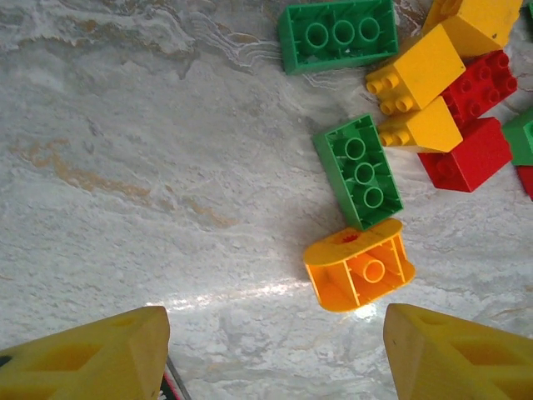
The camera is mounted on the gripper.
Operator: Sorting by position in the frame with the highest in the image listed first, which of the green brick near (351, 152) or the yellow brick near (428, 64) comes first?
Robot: the yellow brick
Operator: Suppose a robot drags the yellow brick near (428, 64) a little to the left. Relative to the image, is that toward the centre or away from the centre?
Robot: toward the centre
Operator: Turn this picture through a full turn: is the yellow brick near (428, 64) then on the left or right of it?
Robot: right
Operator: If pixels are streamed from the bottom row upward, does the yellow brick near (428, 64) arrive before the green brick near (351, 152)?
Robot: no
